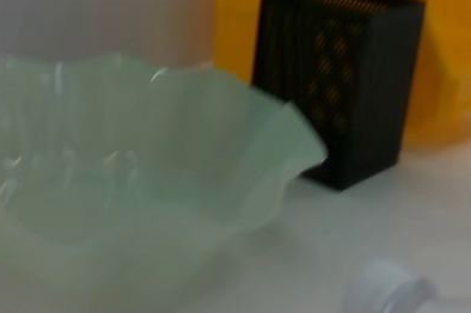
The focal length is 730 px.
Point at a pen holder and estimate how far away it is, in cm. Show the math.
Location: (338, 79)
Opposite edges: (252, 71), (408, 99)
Span in pixels = sqrt((408 - 252)^2 + (99 - 71)^2) = 158 px
Physical span ≈ 9.5 cm
Depth = focal length * physical span / span in pixels = 730 * 9.5 / 158 = 43.9 cm
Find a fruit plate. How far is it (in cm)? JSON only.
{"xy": [89, 164], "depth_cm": 43.2}
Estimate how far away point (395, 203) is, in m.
0.420
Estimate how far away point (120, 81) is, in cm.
45.7
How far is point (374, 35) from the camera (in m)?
0.401
